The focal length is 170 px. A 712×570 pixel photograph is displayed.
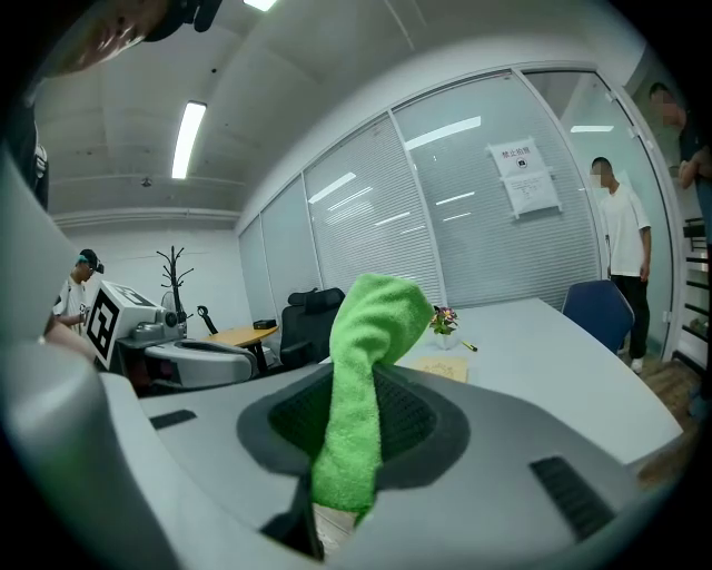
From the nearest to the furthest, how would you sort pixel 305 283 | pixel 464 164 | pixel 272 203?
pixel 464 164 → pixel 305 283 → pixel 272 203

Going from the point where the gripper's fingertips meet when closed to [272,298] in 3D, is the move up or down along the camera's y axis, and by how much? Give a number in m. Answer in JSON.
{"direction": "down", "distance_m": 0.184}

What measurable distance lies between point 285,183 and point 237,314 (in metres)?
2.467

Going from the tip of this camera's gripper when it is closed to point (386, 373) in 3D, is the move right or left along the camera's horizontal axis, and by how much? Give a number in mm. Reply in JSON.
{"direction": "right", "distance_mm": 24}

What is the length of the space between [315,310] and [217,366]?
1.218 metres

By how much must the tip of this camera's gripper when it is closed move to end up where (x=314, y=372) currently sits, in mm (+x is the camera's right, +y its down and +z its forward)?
(-18, 1, -14)

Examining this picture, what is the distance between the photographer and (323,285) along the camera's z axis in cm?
164.0

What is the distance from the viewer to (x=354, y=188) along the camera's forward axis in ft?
4.272

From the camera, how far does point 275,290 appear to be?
7.247ft

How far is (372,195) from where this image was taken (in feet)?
4.005

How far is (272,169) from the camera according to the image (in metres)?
1.958

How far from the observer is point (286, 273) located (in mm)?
1996

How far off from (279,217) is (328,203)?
34.12 inches

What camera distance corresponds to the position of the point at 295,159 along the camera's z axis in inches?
65.26

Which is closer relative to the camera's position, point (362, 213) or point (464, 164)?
point (464, 164)

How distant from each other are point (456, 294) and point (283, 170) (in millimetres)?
2321

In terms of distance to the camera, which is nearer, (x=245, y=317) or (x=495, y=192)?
(x=495, y=192)

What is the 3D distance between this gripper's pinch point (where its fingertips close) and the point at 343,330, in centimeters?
2.1

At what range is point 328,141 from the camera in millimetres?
1363

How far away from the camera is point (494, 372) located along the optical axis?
338 mm

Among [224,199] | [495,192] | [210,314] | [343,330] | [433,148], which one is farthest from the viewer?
[224,199]

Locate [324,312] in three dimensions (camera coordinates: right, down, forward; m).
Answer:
(-0.254, 0.239, 1.330)

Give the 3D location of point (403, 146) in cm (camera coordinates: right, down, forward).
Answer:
(35.0, -100.4, 101.2)

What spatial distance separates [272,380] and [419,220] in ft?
3.892

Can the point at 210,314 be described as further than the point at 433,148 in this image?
Yes

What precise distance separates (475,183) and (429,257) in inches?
22.26

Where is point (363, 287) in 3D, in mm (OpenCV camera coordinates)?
(6, 4, 129)
